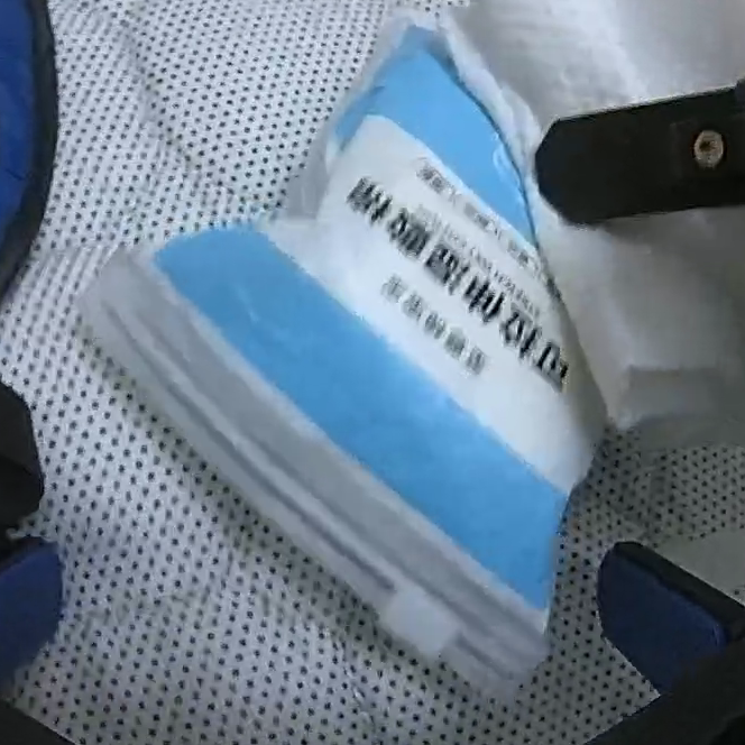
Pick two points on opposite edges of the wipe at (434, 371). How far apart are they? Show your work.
Actual size ≈ 6.1 cm
Edge pixels: (263, 513), (548, 278)
Size in the image = √((548 - 263)² + (513 - 278)²) = 369 px
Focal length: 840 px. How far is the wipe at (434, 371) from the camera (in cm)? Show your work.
Depth = focal length · actual size / size in the image = 840 · 6.1 / 369 = 13.9 cm
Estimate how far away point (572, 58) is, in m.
0.132
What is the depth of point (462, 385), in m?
0.135
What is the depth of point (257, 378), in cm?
13.3
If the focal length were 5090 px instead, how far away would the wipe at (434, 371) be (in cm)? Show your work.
Depth = focal length · actual size / size in the image = 5090 · 6.1 / 369 = 84.1 cm
